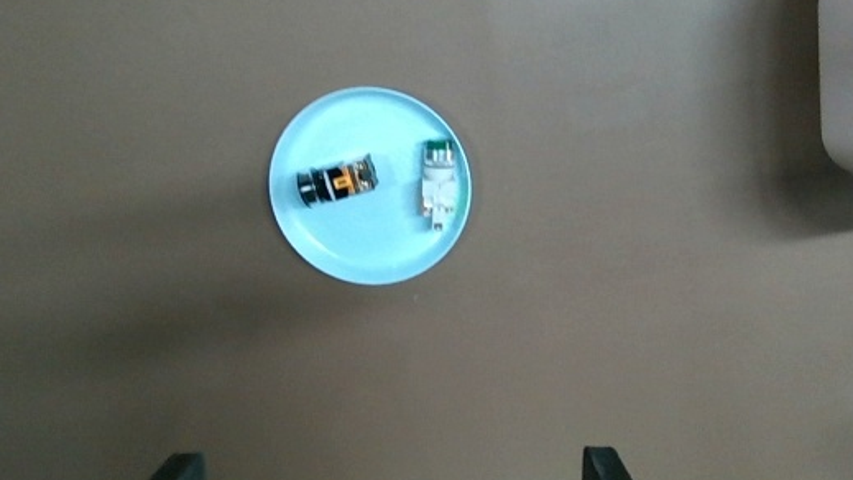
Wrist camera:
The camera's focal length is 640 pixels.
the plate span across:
7.3 inches
